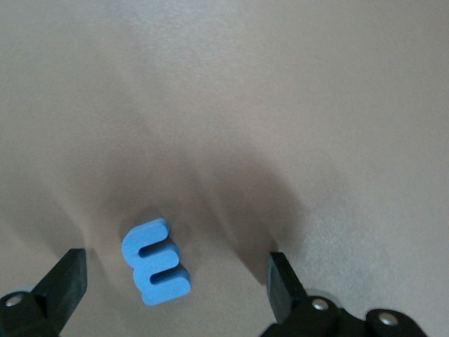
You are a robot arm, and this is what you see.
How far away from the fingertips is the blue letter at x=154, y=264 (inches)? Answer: about 1.0 in
